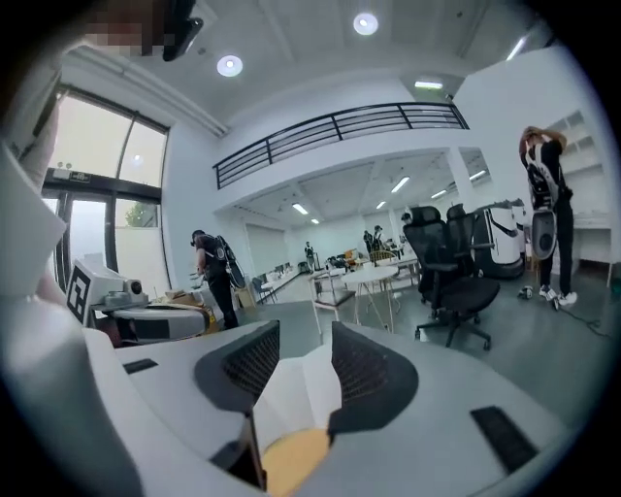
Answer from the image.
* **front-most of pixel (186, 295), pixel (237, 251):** pixel (186, 295)
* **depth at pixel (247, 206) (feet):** 13.0
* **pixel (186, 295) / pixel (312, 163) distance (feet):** 10.1
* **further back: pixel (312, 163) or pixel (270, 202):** pixel (270, 202)
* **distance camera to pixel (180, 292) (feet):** 6.1
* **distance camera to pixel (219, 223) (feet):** 10.3
